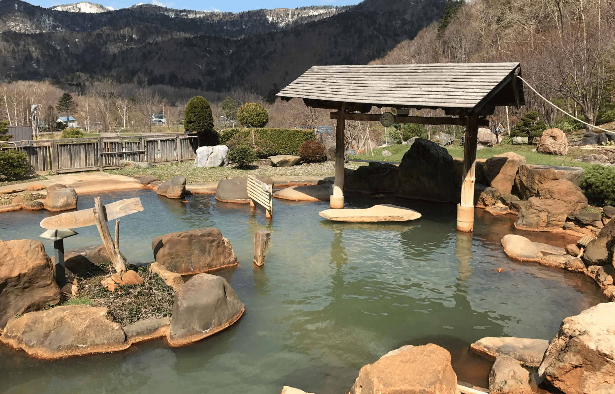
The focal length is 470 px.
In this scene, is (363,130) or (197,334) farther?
(363,130)

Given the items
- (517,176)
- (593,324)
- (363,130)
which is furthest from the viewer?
(363,130)

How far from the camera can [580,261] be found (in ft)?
36.1

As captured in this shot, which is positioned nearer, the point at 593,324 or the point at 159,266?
the point at 593,324

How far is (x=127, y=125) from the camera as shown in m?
65.3

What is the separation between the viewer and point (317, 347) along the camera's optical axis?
7656mm

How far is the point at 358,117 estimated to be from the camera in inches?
614

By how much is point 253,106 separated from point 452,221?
734 inches

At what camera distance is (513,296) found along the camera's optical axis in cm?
959

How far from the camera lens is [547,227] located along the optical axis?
14250 millimetres

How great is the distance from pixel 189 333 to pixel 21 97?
66.7 metres

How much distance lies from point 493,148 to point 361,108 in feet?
49.5

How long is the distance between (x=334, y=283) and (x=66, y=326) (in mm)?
5246

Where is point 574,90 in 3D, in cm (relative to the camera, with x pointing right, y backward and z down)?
(1687, -2998, -672)

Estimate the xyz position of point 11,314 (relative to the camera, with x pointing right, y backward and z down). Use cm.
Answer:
(-477, -766, 190)

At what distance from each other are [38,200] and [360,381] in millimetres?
14795

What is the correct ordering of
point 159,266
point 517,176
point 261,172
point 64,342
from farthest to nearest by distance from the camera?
point 261,172
point 517,176
point 159,266
point 64,342

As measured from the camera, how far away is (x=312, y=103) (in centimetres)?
1590

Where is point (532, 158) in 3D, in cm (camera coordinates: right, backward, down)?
(1062, -2245, -182)

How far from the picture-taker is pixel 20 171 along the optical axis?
19547mm

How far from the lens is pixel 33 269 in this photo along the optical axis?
7754mm

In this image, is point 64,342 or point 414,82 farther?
point 414,82

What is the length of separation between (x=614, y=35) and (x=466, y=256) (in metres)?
24.8
